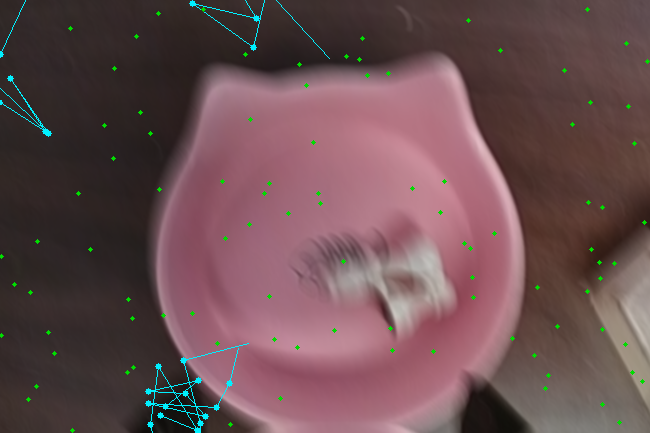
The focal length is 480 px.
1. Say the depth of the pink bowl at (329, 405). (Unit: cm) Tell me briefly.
Approximately 15.8 centimeters.
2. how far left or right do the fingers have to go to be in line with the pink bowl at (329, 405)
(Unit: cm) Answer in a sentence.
My estimate is 0.1 centimeters left.
